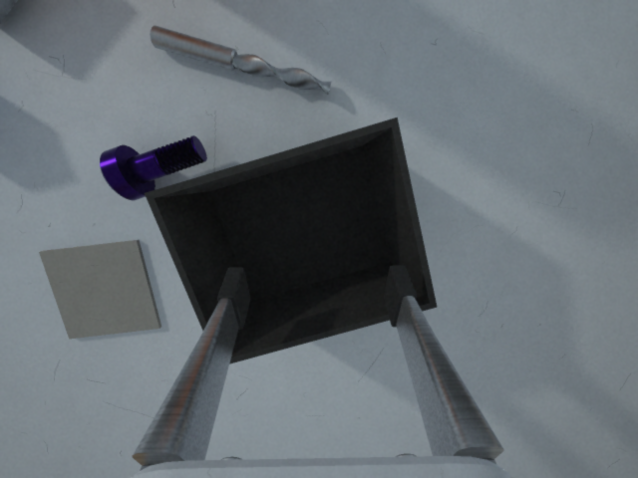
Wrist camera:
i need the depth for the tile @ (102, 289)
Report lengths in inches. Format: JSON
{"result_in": 7.5}

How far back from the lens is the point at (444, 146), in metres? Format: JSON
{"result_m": 0.178}

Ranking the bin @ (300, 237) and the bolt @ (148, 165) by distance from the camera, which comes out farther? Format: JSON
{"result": "bin"}

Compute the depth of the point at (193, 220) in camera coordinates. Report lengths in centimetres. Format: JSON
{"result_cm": 14.3}

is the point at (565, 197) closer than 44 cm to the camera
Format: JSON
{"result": true}

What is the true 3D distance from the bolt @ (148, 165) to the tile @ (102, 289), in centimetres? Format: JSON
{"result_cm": 9.9}

